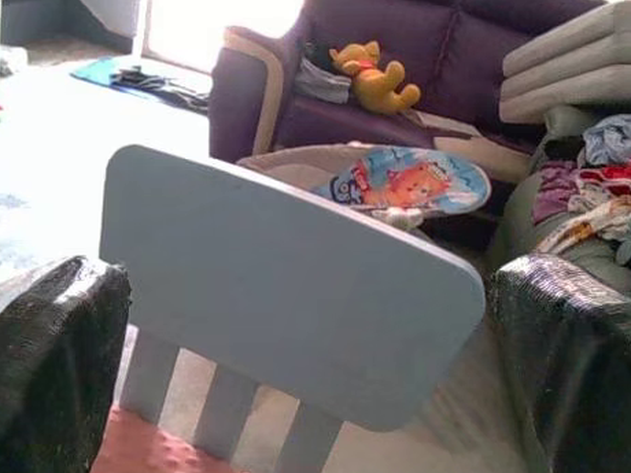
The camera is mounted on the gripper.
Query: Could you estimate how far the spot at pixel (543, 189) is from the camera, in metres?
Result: 1.349 metres
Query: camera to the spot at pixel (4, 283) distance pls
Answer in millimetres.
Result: 1170 millimetres
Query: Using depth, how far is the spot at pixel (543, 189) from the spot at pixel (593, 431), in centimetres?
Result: 136.9 centimetres
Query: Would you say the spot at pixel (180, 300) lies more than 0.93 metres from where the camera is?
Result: no
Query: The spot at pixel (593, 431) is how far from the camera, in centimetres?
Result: 7.9 centimetres
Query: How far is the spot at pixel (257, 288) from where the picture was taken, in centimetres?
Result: 49.7 centimetres
